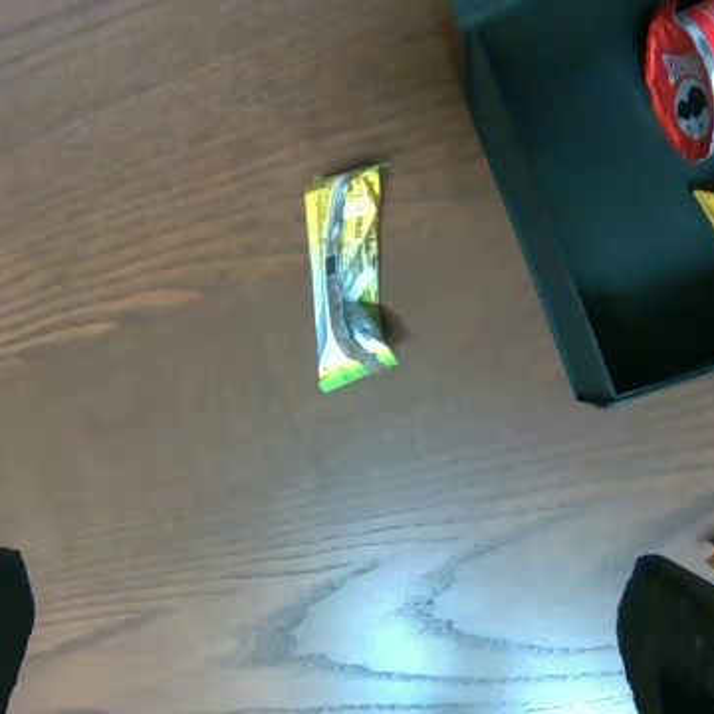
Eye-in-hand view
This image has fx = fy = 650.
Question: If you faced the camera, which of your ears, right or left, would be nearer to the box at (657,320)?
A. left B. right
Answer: A. left

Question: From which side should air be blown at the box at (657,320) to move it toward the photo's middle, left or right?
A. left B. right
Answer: B. right

